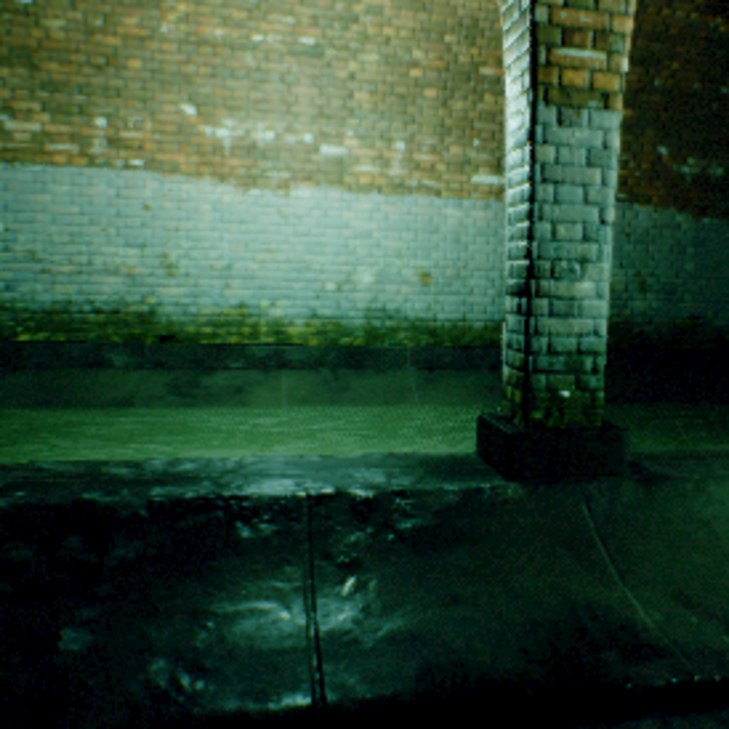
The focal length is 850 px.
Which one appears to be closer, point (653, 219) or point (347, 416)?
point (347, 416)

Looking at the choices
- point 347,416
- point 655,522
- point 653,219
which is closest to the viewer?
point 655,522

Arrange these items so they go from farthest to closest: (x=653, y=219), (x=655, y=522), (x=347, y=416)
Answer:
(x=653, y=219), (x=347, y=416), (x=655, y=522)

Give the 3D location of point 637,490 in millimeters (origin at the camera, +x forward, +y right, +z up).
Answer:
(3942, 1322, -605)

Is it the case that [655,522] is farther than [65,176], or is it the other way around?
[65,176]

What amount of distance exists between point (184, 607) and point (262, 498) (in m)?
0.63

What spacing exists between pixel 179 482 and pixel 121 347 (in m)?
4.92

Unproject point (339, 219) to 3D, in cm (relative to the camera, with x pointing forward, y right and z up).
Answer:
(887, -19, 150)

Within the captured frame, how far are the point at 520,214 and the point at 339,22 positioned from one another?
4933 mm

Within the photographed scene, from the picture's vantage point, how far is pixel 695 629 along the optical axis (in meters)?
3.08

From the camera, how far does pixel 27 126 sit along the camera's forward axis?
848 cm

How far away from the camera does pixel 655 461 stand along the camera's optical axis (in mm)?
4442

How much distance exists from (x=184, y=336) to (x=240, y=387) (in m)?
0.83

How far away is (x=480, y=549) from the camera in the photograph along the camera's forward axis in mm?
3606

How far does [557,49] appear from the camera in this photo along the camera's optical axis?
3901 mm

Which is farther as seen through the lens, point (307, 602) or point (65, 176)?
point (65, 176)

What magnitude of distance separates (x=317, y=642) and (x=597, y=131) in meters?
2.62

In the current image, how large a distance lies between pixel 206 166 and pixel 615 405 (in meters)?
4.73

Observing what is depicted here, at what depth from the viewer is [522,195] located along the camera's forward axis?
13.5ft

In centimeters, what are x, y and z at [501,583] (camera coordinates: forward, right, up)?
(342, 57, -88)

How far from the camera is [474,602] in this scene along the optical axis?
10.8 feet

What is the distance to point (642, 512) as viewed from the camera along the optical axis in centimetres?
383

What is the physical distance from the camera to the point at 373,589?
11.1 ft
